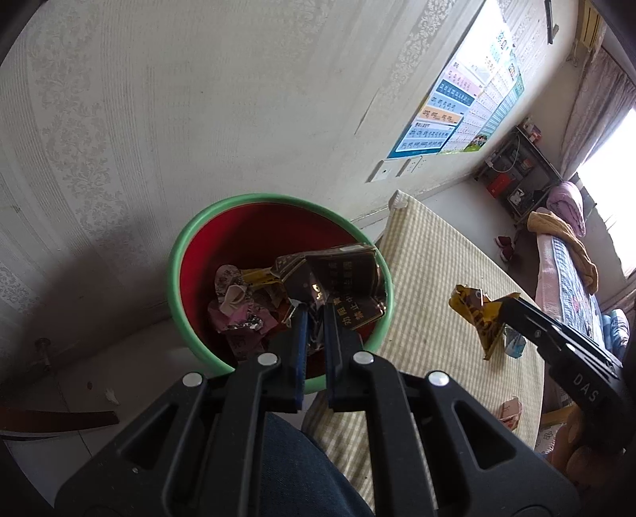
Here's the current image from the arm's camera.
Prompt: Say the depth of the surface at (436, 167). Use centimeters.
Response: 101.0

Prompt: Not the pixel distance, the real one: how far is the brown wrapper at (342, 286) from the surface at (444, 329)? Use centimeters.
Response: 27.9

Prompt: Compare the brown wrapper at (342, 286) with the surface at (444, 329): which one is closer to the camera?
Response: brown wrapper at (342, 286)

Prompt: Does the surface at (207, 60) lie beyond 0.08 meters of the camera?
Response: Yes

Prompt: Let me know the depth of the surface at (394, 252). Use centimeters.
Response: 36.7

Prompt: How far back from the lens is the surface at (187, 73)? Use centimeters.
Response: 18.3

